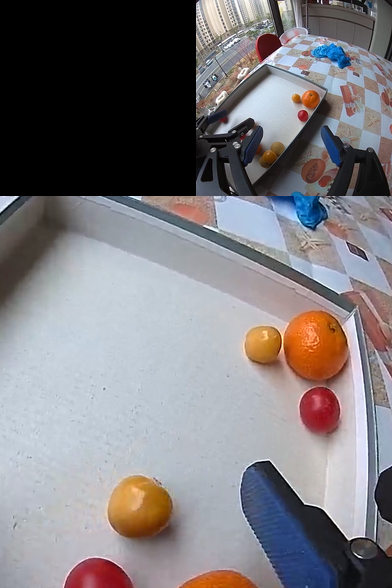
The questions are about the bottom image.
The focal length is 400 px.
What is the depth value of the yellow tomato at [139, 506]? Tell me briefly.
About 5.4 inches.
Compute the depth of the surface at [338, 302] in camera coordinates. Tell me briefly.
Approximately 9.4 inches.
I need the actual distance from the yellow tomato at [139, 506] to the surface at [98, 423], not the on-screen one. Tell me briefly.
About 1.8 inches, straight-line.
